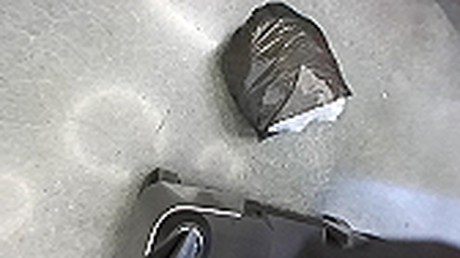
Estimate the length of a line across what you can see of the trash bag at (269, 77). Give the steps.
Physical size ~ 26.4 cm
Edge pixels: (233, 95), (326, 49)
Size in the image = sqrt((326 - 233)**2 + (95 - 49)**2) = 104 px
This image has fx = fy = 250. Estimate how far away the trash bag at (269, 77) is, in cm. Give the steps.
Distance = focal length * physical size / size in the image = 250 * 26.4 / 104 = 63.5 cm
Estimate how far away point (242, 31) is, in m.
0.65
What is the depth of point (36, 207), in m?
0.60
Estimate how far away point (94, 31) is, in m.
0.62
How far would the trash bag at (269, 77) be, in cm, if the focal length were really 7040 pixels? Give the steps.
Distance = focal length * physical size / size in the image = 7040 * 26.4 / 104 = 1787.1 cm
